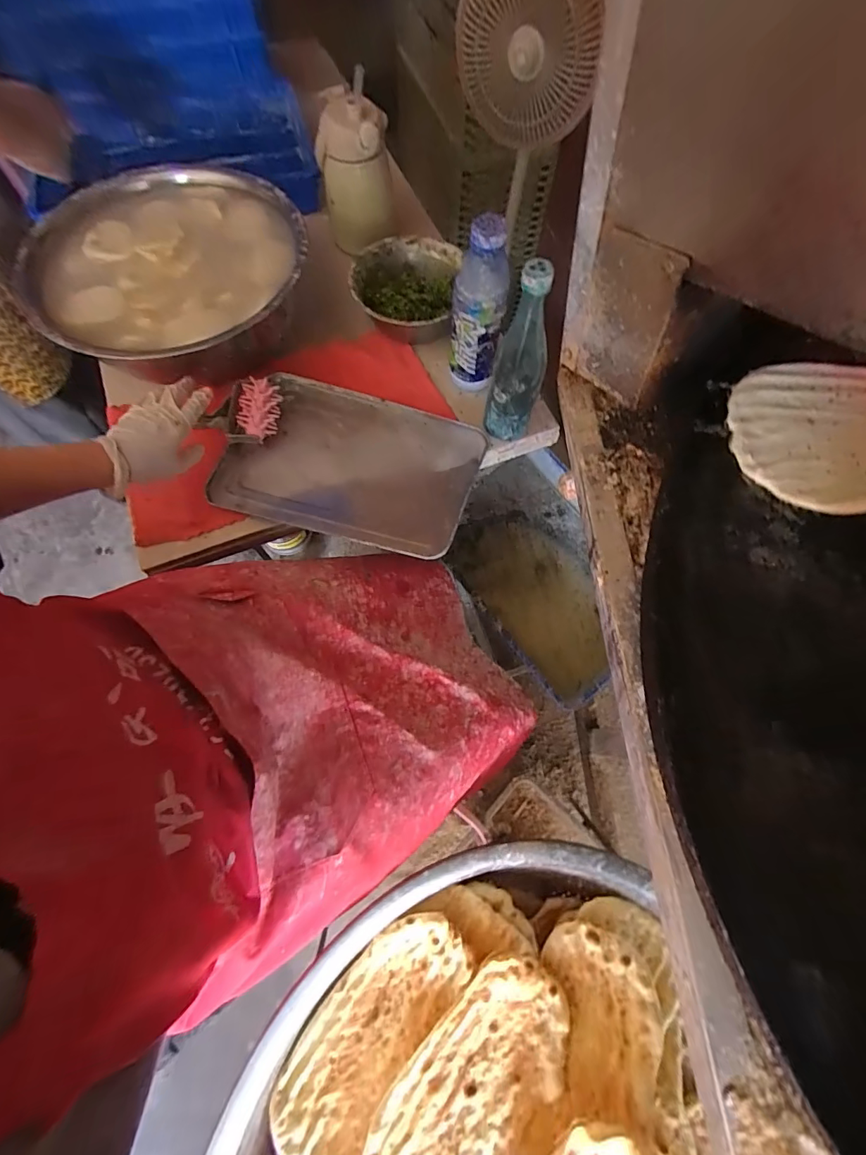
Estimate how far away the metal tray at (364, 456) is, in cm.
60.3
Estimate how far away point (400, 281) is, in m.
0.653
